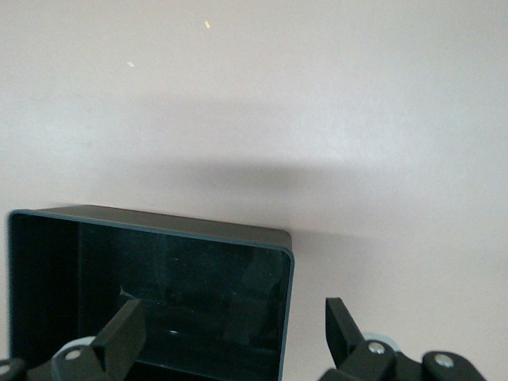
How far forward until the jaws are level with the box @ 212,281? 23.9 centimeters.
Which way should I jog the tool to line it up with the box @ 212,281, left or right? Left.
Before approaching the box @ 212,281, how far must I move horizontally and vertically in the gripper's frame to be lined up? 4.5 centimeters left and 8.8 centimeters down.
